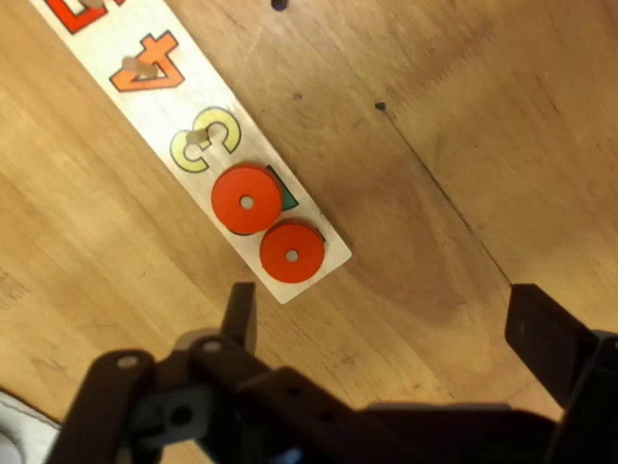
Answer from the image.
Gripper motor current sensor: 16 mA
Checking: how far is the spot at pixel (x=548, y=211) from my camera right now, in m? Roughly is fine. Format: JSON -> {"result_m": 0.29}
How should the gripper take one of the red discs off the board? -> Grip its sides and lift straight up
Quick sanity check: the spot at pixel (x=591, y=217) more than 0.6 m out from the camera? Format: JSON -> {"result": false}
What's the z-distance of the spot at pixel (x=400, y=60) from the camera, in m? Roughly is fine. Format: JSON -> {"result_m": 0.26}
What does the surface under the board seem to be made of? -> Wood, possibly plywood
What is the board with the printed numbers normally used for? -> It is normally used to help children learn numbers and counting by stacking pieces on its pegs.
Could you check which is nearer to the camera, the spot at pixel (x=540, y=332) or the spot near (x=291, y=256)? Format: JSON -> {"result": "spot at pixel (x=540, y=332)"}
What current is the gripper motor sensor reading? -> 16 mA
